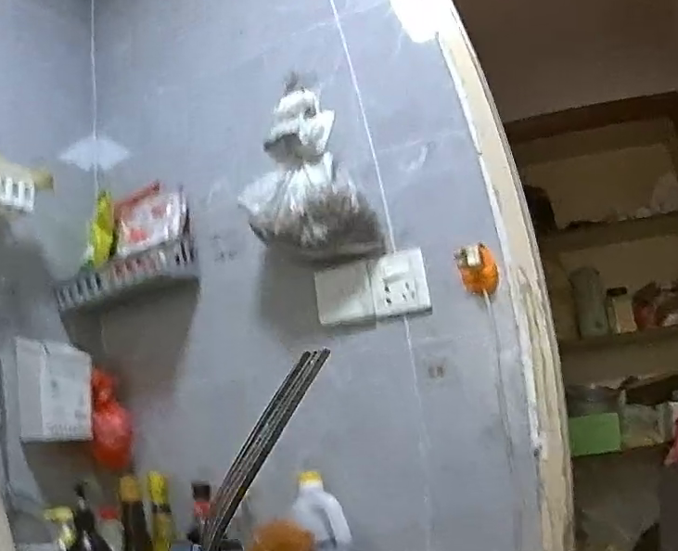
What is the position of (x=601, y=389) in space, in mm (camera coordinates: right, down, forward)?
(913, 326, 1783)

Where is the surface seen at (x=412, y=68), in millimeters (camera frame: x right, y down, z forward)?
(134, -344, 901)

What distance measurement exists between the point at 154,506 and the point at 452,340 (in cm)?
53.5

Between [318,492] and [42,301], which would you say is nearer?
[318,492]

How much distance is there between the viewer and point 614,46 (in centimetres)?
192.7

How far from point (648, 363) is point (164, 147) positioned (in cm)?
169.0

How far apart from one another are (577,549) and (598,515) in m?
0.140

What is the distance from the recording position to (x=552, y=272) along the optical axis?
6.599 feet

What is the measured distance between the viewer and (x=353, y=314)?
0.840 m

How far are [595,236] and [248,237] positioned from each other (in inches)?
59.43

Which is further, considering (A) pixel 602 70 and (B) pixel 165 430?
(A) pixel 602 70

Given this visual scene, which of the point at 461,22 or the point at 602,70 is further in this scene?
the point at 602,70

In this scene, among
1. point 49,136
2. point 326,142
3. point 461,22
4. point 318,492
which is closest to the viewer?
point 318,492

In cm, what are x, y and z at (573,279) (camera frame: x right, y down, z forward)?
(85.9, -2.5, 196.5)

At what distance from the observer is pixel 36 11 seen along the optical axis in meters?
1.081

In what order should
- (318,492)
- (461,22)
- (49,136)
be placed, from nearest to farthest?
1. (318,492)
2. (461,22)
3. (49,136)

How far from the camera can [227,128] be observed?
1.008 meters

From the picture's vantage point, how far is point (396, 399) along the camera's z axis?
0.796 metres

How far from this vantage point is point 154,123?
1085 millimetres

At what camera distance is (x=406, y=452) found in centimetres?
77.3

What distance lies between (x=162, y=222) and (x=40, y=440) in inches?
16.35

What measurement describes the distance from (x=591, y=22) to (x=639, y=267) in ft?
3.021

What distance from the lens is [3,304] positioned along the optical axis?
32.43 inches
